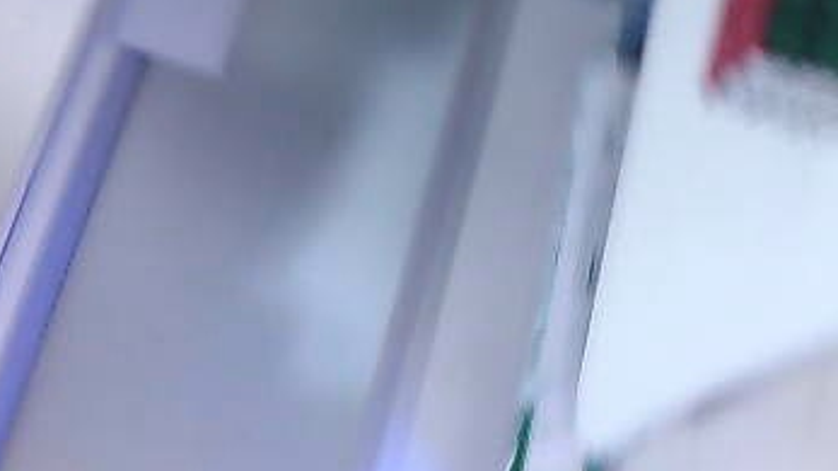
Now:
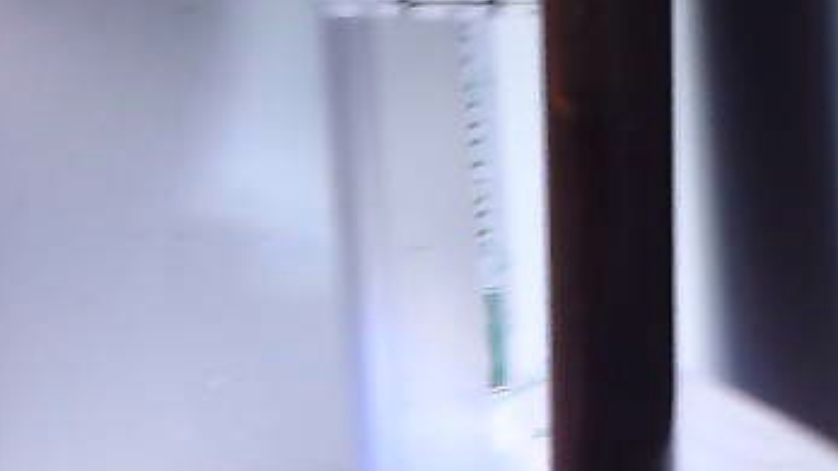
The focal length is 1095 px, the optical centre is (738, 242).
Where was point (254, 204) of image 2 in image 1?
[320, 305]
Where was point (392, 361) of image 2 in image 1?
[394, 466]
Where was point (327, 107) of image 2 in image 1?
[405, 245]
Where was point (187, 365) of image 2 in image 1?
[215, 425]
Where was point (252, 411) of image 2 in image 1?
out of view
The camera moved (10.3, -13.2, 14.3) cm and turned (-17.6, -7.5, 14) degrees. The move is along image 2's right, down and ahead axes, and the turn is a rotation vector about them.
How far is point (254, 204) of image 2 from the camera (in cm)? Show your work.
Same point in image 1: (320, 305)
Lens distortion: small
With the camera's turn undone = (320, 305) rotated by (17.6, 7.5, -14) degrees = (458, 52)
Disparity in x = 458 - 254 = 204 px
Pixels from centre = 458 - 738 = -280 px
Depth = (focal length * move right - pixels from centre * move ahead) / disparity = (1095 * 10.3 - (-280) * 14.3) / 204 = (11278.5 - (-4004)) / 204 = 15282.5 / 204 = 74.9 cm
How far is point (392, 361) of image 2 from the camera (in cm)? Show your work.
Same point in image 1: (394, 466)
Lens distortion: small
With the camera's turn undone = (394, 466) rotated by (17.6, 7.5, -14) degrees = (572, 183)
Disparity in x = 572 - 392 = 180 px
Pixels from centre = 572 - 738 = -166 px
Depth = (focal length * move right - pixels from centre * move ahead) / disparity = (1095 * 10.3 - (-166) * 14.3) / 180 = (11278.5 - (-2373.8)) / 180 = 13652.3 / 180 = 75.8 cm
